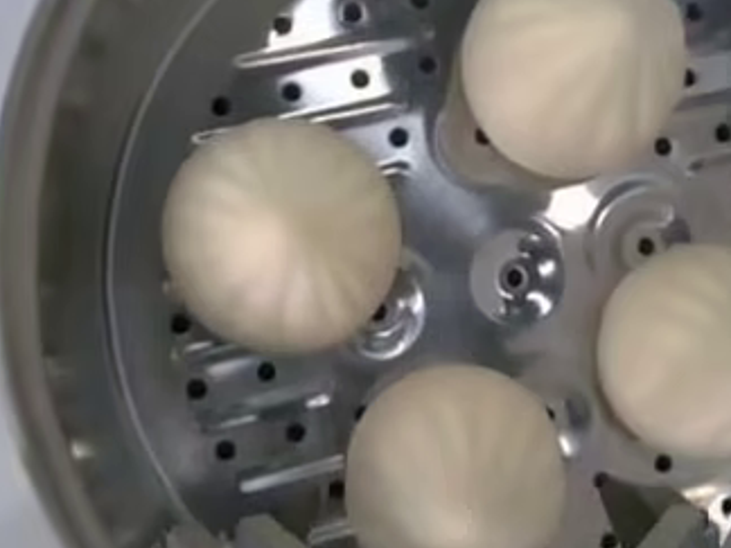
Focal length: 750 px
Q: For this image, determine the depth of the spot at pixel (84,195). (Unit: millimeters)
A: 231 millimeters
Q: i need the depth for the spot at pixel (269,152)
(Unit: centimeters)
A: 22.0 centimeters
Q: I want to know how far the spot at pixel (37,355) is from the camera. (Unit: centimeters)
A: 19.0 centimeters
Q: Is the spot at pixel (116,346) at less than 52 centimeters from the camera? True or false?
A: true
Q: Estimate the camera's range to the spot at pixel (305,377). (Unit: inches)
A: 10.2 inches
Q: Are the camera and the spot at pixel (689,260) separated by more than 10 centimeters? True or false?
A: true
